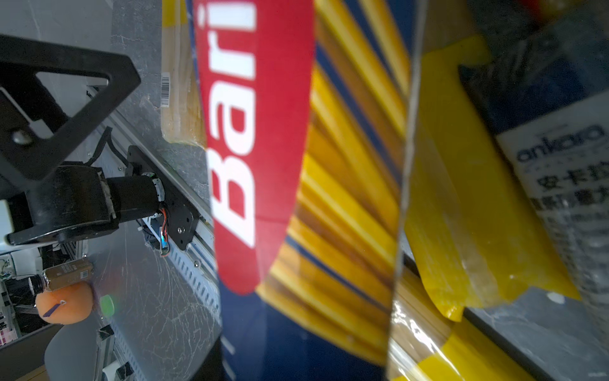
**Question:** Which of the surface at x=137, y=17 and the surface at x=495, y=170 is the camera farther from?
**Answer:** surface at x=137, y=17

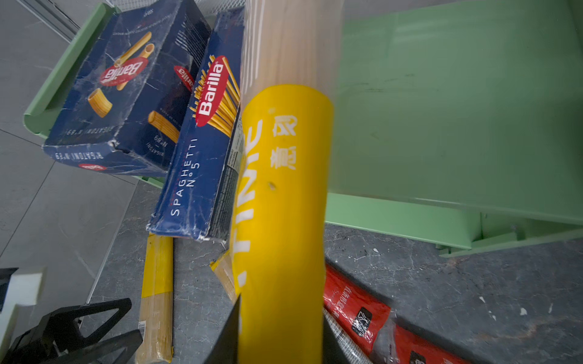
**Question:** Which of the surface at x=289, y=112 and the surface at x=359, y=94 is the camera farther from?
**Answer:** surface at x=359, y=94

